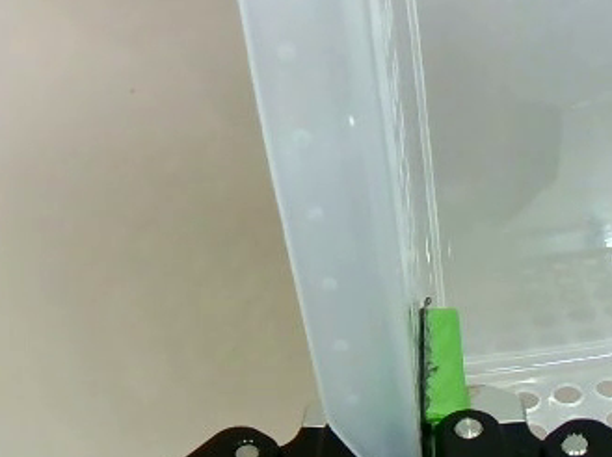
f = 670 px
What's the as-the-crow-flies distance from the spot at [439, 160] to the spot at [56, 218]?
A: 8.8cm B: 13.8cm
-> B
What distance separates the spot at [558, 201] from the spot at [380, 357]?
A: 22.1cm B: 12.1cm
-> B
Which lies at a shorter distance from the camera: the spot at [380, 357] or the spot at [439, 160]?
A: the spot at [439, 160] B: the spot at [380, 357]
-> B
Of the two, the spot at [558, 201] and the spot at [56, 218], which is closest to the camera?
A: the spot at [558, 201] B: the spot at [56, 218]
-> A
